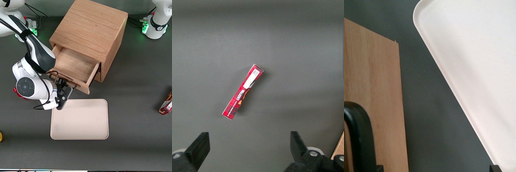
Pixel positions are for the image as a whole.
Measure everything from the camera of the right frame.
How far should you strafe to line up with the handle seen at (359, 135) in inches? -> Left by 1.5 inches
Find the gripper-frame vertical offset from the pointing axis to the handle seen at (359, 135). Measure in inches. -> Up by 1.8 inches
